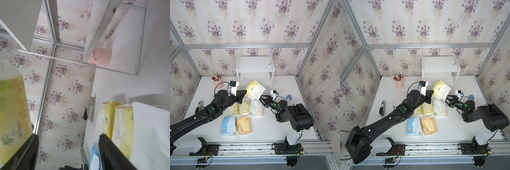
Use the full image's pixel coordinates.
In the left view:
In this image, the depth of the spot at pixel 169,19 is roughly 245 millimeters.
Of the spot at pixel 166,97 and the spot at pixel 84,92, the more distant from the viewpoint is the spot at pixel 84,92.
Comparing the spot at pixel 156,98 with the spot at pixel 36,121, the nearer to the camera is the spot at pixel 156,98.
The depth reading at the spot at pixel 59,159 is 749 millimeters.
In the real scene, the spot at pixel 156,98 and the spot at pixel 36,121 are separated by 767 millimeters, point to point.
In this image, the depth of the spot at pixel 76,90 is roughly 824 millimeters.
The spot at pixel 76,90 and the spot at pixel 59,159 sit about 539 millimeters from each other.
